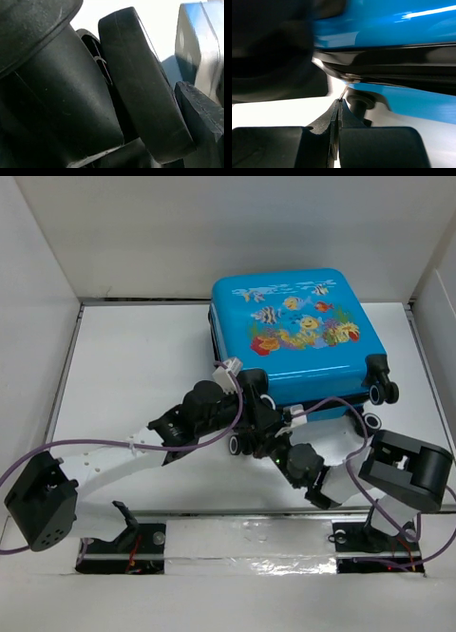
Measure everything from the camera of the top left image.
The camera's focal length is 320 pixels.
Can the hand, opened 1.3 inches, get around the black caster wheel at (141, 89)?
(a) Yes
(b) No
a
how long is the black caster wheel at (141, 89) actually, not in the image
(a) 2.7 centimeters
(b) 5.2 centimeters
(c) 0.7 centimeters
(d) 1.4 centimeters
b
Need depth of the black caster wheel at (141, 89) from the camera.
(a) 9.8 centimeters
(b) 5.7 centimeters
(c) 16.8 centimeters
a
